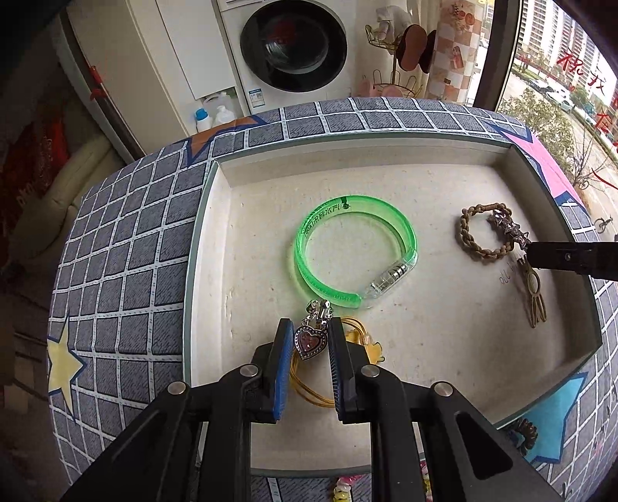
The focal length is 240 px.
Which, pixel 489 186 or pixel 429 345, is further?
pixel 489 186

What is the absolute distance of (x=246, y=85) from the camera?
36.41 inches

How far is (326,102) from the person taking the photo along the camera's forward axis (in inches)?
9.57

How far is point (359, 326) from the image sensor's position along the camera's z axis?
0.435 feet

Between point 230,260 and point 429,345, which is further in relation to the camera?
point 230,260

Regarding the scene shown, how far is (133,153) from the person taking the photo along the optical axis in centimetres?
78.4

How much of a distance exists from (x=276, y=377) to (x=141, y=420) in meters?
0.05

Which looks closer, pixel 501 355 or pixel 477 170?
pixel 501 355

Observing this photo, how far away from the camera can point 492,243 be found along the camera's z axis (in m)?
0.14

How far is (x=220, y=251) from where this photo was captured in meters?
0.16

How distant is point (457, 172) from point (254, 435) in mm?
262

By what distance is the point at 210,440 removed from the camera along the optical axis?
0.04m

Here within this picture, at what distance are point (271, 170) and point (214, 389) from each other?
0.17 metres

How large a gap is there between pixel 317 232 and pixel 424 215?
3.20 inches

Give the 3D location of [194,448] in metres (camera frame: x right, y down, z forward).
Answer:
(-0.033, 0.052, 0.046)

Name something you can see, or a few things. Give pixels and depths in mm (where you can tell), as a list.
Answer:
- yellow hair tie [359,340]
- pink heart clip [309,340]: 128 mm
- green bangle [355,251]
- shallow cream tray [216,247]: 160 mm
- washing machine [293,46]

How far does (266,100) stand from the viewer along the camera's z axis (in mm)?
1026

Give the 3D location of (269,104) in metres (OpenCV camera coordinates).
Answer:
(-0.226, -0.850, 1.047)
